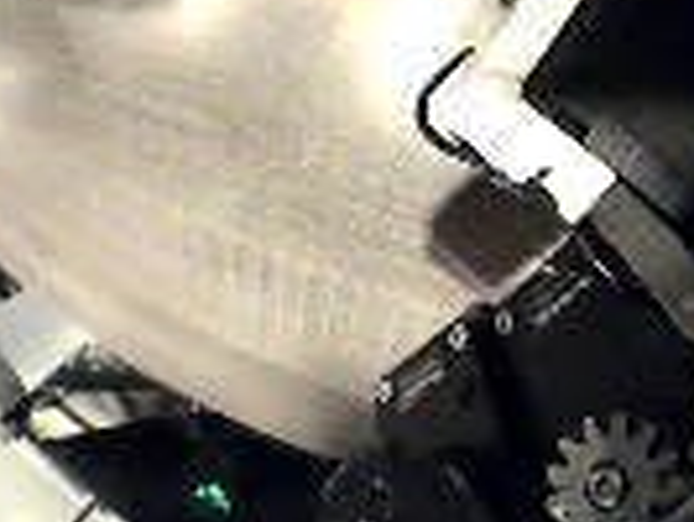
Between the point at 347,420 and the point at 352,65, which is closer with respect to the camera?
the point at 352,65

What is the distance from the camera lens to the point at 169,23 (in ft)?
0.339

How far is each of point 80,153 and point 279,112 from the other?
11.2 cm

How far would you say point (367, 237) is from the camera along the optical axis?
12.6 cm

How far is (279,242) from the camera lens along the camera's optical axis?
0.460 ft

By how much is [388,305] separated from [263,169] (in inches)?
2.47

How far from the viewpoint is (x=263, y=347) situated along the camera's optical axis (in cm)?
18.1

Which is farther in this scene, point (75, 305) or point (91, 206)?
point (75, 305)

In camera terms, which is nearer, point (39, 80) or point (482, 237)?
point (482, 237)

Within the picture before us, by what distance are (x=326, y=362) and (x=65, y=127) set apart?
15.7cm

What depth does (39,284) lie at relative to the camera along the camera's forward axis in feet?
0.860

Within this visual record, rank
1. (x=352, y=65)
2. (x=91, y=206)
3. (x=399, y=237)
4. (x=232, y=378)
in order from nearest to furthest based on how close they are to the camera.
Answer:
1. (x=352, y=65)
2. (x=399, y=237)
3. (x=91, y=206)
4. (x=232, y=378)

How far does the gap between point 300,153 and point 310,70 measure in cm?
2.7

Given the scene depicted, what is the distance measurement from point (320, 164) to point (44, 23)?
142 millimetres

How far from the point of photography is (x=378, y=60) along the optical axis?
0.300 ft

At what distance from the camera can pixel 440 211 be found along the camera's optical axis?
0.113 meters

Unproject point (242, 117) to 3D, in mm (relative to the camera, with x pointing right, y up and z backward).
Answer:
(-33, 43, -115)

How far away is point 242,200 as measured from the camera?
0.135 metres

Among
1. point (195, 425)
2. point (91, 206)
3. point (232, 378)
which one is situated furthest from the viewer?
point (195, 425)

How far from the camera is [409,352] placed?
15.2 centimetres

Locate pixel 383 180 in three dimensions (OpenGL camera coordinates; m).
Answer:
(0.011, 0.023, -0.112)

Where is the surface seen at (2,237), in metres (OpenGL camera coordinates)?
(-0.270, -0.005, -0.255)

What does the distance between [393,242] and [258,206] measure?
48mm
